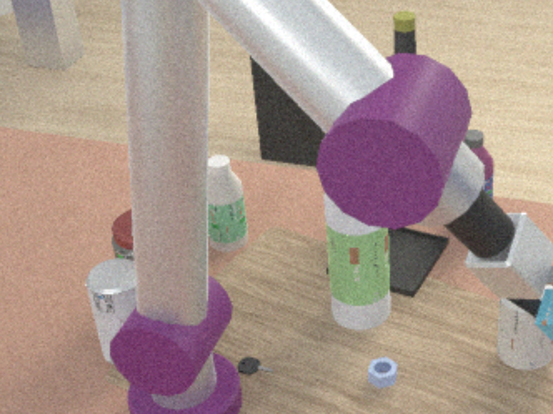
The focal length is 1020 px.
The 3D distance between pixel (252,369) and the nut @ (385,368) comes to sixteen centimetres.
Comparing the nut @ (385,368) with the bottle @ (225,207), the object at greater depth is the bottle.
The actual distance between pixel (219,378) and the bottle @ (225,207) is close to twenty-nine centimetres.
